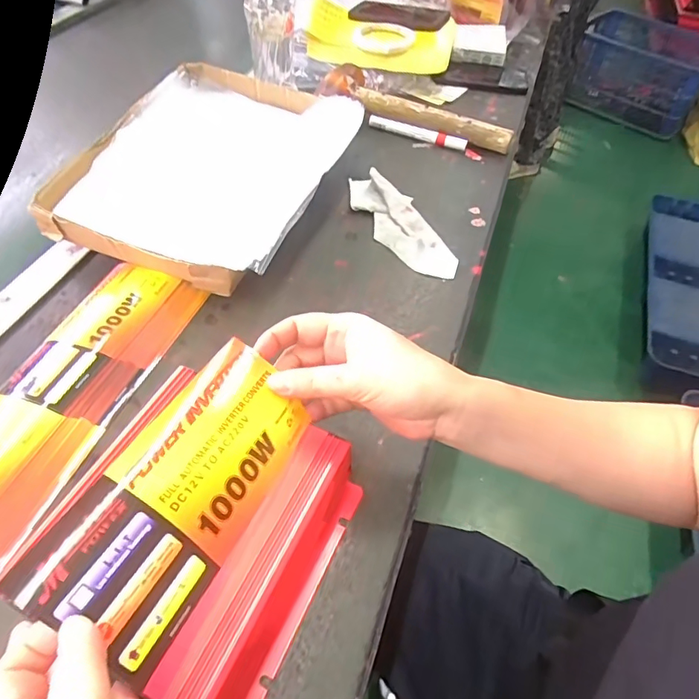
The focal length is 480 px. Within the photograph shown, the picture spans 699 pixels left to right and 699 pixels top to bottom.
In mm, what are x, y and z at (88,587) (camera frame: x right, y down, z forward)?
(-116, 105, 213)

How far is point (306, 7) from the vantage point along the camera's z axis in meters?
0.798

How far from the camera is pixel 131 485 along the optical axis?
23.8cm

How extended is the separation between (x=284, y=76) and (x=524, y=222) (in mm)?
1167

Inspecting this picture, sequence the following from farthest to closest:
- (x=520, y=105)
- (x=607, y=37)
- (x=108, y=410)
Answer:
(x=607, y=37) > (x=520, y=105) > (x=108, y=410)

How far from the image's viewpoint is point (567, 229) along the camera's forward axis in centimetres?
165.0

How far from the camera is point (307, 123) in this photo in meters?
0.589

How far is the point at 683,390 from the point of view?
3.691 ft

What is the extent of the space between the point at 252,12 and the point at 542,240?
128.7 centimetres

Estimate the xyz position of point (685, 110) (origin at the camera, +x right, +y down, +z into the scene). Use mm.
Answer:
(1344, -955, 1921)

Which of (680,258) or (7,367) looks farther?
(680,258)

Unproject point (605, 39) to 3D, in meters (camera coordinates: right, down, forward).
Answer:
(1.035, -1.254, 1.944)

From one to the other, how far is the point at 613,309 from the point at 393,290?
116.0 cm

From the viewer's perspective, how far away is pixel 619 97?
2008 millimetres

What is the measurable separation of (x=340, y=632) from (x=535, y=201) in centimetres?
167.2

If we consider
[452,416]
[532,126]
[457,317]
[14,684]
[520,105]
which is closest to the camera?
[14,684]

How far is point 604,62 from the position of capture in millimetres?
1983

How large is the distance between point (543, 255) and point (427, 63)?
1032 mm

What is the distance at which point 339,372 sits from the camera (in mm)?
289

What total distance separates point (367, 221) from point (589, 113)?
1.948 m

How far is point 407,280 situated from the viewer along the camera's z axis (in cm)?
50.3

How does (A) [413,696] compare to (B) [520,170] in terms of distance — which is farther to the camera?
(B) [520,170]

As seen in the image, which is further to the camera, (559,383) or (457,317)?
(559,383)
